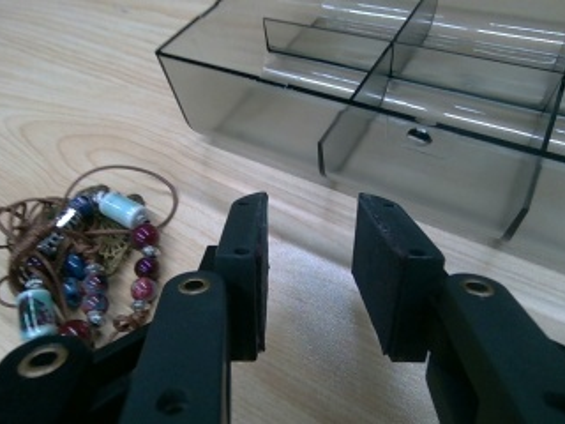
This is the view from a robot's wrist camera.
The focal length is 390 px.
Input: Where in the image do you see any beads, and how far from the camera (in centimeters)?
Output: <73, 257>, 12.7 centimetres
